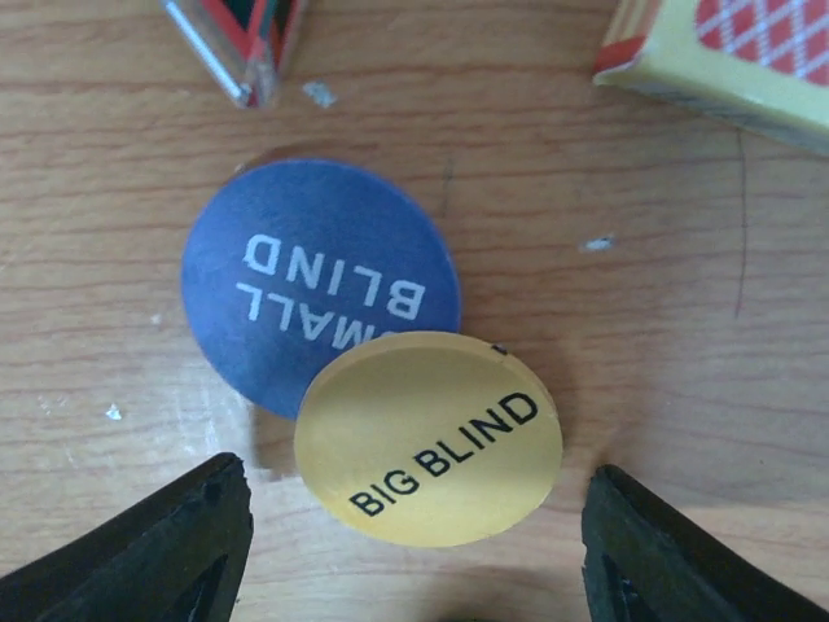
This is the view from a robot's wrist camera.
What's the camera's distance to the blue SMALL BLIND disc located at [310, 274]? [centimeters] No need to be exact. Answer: 8 cm
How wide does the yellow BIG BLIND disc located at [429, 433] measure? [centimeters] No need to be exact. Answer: 5 cm
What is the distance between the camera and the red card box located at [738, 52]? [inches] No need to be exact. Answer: 2 in
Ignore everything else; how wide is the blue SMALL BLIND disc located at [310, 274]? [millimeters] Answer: 32 mm
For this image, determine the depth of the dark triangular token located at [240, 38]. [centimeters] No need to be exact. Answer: 7 cm
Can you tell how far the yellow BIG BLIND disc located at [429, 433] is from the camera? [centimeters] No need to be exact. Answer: 9 cm
